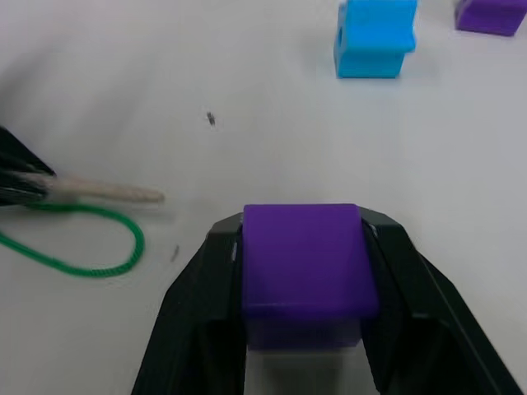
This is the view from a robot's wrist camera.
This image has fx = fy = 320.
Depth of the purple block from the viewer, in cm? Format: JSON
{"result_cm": 7.2}
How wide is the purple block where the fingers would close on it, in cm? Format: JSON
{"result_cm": 2.9}
